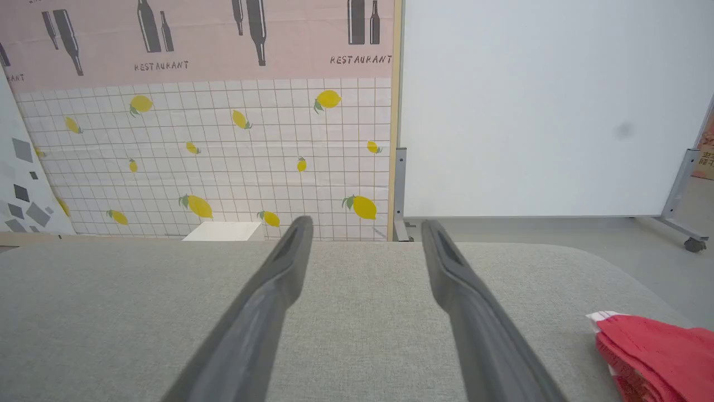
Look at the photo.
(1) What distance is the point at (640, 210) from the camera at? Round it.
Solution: From the lens, the point at (640, 210) is about 106cm away.
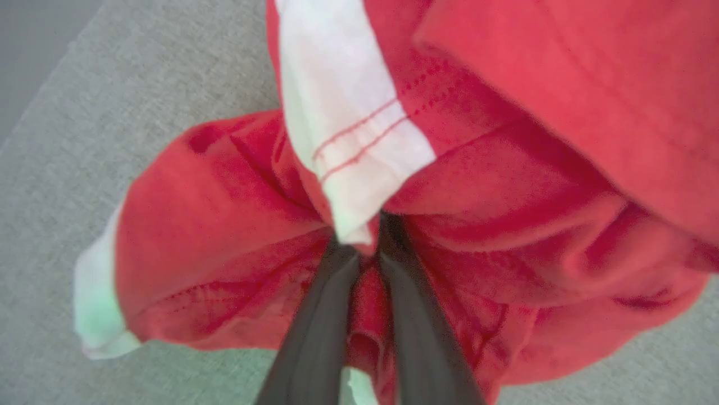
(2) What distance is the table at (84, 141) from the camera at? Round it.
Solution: From the lens, the table at (84, 141) is about 10cm away.
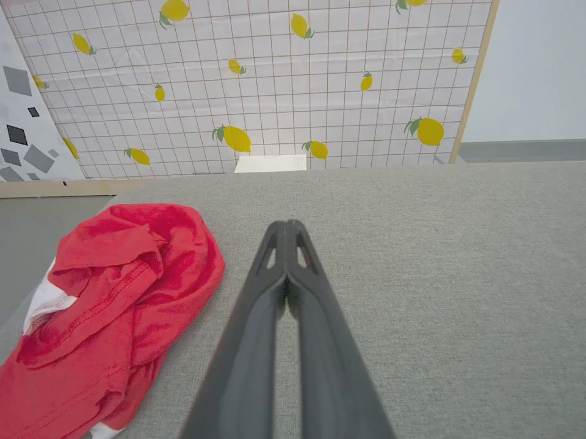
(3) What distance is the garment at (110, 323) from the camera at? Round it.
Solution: From the lens, the garment at (110, 323) is about 20cm away.
